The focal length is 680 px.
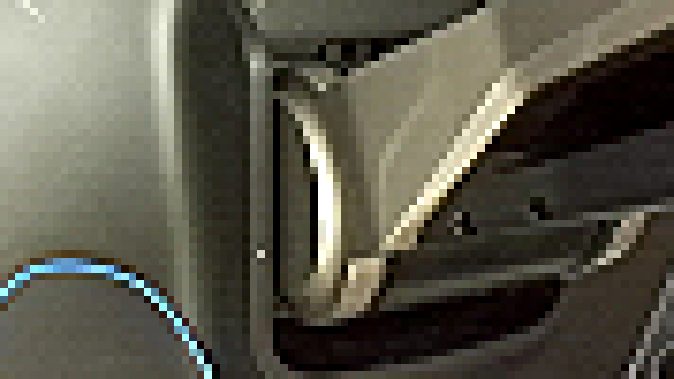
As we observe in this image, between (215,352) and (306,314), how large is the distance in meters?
0.063

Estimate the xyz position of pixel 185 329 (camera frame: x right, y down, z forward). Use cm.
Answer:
(-7.7, 7.2, 34.0)

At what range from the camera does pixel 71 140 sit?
31.0 centimetres

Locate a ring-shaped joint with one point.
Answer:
[314, 193]

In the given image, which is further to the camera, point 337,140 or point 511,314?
point 511,314

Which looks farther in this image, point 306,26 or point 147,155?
point 306,26

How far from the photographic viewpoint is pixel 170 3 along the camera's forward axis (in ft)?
1.067

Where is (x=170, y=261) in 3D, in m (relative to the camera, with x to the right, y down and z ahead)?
(-0.084, 0.036, 0.334)

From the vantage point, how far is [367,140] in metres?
0.281

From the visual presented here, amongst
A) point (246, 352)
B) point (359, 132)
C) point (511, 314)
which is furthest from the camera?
point (511, 314)

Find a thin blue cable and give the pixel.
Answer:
(102, 269)

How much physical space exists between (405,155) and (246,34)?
3.93 inches

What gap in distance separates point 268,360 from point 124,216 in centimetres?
10.3

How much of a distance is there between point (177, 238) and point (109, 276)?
1.50 inches

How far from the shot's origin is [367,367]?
14.78 inches

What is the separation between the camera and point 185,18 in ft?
1.067

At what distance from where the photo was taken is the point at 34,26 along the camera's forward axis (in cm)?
29.9

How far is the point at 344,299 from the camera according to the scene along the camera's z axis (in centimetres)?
30.2

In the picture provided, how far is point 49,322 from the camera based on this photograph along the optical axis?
313 millimetres
